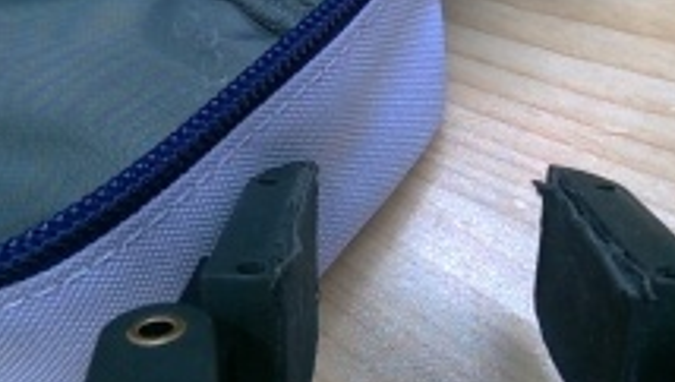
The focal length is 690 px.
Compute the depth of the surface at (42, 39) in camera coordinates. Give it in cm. 15.3 cm or so.
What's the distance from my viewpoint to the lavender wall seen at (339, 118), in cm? The camera is 9.4 cm from the lavender wall seen at (339, 118).
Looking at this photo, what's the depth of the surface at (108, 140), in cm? 13.9 cm.
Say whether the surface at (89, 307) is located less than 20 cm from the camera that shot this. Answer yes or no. Yes.
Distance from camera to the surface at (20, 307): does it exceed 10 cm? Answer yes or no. No.
